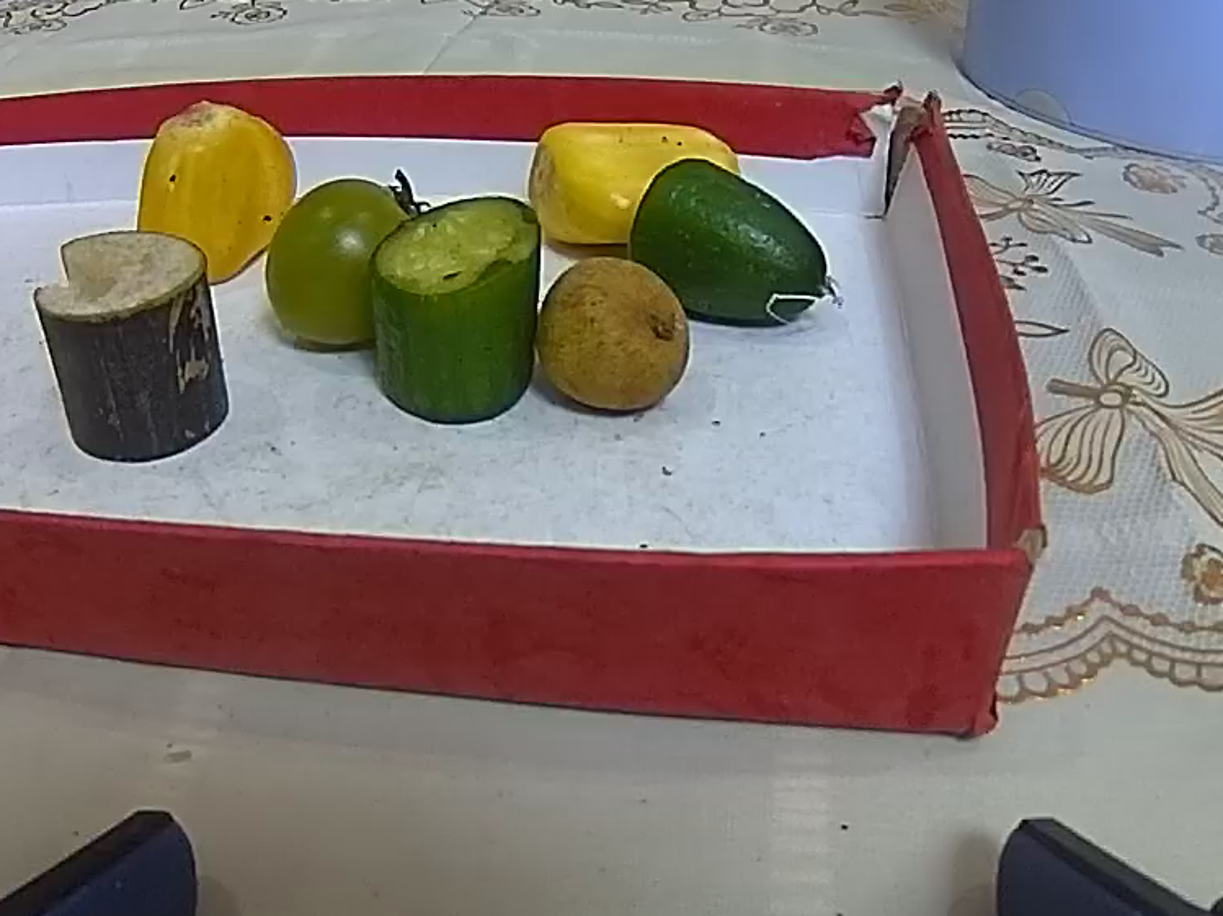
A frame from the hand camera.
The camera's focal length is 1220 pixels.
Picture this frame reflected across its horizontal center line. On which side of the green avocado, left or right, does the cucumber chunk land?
Left
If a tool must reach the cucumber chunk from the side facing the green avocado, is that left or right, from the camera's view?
Right
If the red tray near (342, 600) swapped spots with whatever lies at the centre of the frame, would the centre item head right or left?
Left
